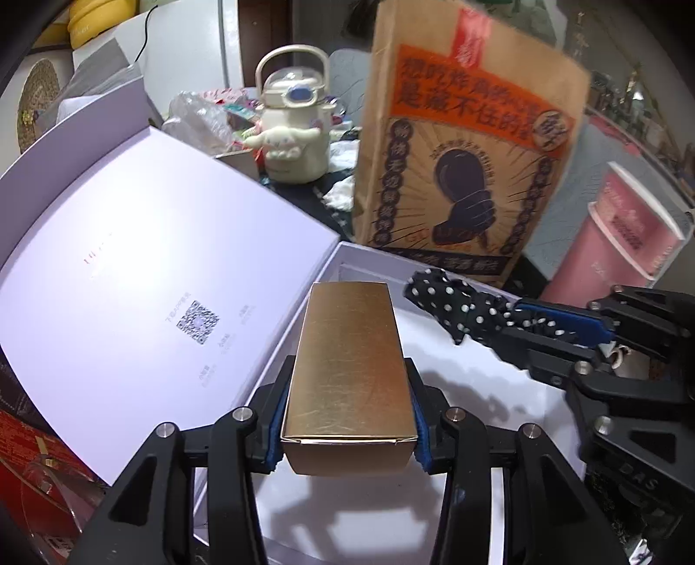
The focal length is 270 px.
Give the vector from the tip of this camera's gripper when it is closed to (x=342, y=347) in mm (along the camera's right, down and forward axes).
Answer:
(-1, -13, -23)

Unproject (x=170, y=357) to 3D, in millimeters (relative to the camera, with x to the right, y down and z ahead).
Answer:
(-92, 33, 114)

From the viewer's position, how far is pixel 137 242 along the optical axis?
126 mm

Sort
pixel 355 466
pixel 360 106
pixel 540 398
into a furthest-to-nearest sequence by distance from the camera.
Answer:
pixel 360 106
pixel 540 398
pixel 355 466

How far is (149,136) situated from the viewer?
0.157m

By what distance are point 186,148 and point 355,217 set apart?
0.542ft

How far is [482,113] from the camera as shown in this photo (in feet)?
0.389

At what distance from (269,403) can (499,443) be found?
78 mm

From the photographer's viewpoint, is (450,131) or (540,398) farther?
(540,398)

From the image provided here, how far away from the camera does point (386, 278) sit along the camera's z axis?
0.209m

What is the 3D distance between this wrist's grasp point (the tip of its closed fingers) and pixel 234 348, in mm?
61

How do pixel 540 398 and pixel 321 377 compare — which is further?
pixel 540 398

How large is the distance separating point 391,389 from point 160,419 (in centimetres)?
11.4

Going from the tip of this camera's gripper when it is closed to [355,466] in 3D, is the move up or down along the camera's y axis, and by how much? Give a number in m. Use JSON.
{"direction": "down", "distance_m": 0.025}

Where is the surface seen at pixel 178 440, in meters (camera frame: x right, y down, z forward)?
(-0.051, 0.045, 0.060)

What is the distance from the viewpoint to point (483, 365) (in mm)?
198

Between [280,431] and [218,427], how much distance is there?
0.067ft

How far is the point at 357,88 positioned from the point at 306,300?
635 mm

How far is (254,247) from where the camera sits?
0.534 ft

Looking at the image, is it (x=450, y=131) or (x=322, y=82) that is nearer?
(x=450, y=131)

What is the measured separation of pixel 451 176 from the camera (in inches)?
6.18

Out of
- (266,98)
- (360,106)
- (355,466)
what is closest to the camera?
(355,466)

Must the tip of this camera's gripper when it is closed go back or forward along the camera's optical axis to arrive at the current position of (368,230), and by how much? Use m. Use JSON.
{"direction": "forward", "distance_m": 0.060}

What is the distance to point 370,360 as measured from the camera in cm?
10.2

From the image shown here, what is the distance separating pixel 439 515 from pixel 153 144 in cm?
36.4

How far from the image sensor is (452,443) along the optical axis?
0.067m

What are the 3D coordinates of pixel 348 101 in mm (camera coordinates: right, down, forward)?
(5, -498, 558)
